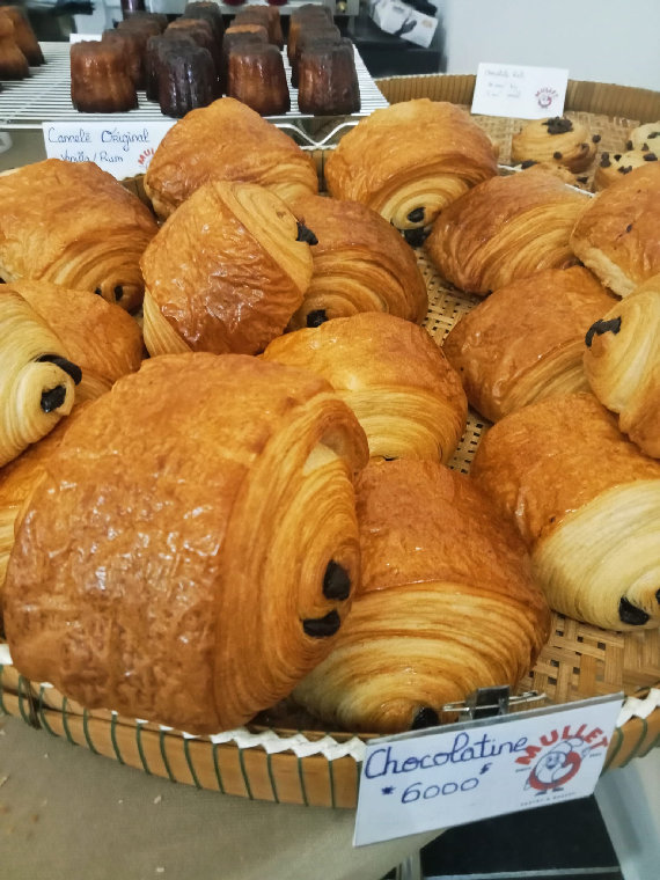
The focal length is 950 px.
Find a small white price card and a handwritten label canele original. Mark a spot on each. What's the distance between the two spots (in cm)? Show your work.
Small white price card: at (483, 768), depth: about 32.4 cm
Handwritten label canele original: at (107, 144), depth: about 68.8 cm
Gap across the image: about 38.9 cm
Depth gap = 68.8 - 32.4 = 36.4 cm
Total distance = sqrt(gap across the image^2 + depth gap^2) = sqrt(38.9^2 + 36.4^2) = 53.3 cm
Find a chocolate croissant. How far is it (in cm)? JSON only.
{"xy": [429, 605], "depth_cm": 35.2}
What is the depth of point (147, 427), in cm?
32.6
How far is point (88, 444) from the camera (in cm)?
32.7
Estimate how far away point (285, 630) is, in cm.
31.6
